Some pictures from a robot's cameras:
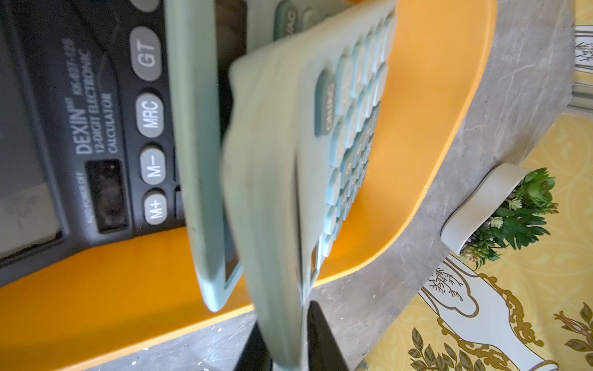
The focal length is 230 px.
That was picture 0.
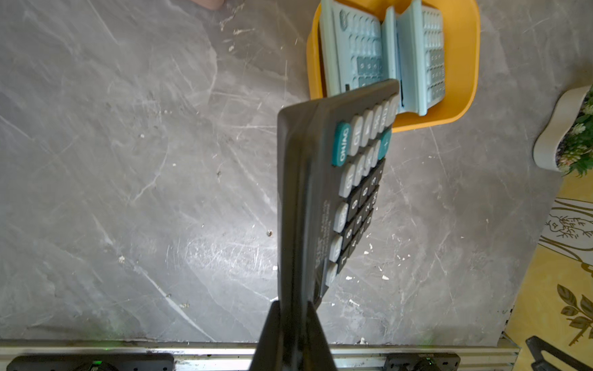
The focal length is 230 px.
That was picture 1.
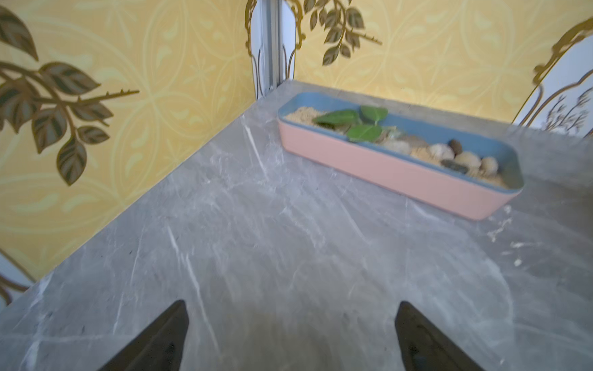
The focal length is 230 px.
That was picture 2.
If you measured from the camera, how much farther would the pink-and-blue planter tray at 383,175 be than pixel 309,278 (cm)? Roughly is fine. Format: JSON {"result_cm": 7}
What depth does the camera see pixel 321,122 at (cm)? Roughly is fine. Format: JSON {"result_cm": 30}
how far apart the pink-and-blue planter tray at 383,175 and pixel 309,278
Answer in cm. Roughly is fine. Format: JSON {"result_cm": 14}
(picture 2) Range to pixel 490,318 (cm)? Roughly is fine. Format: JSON {"result_cm": 18}
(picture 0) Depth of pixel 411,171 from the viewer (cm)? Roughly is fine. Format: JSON {"result_cm": 16}
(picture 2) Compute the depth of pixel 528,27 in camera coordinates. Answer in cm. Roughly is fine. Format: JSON {"result_cm": 35}
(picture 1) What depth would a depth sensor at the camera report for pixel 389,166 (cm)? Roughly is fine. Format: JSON {"result_cm": 40}
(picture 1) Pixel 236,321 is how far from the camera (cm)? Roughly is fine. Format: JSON {"result_cm": 37}
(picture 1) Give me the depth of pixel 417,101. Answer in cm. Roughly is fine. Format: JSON {"result_cm": 29}
